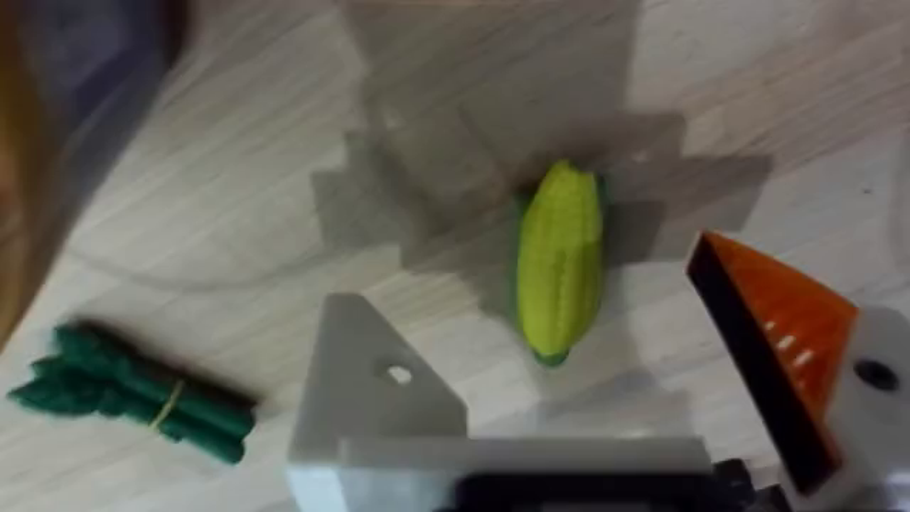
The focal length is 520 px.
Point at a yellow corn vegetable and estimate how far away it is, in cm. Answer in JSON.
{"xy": [559, 262], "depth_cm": 18.6}
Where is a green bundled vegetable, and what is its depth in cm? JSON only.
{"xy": [135, 398], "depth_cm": 22.0}
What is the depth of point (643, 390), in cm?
26.1
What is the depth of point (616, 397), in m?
0.263
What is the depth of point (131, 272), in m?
0.201
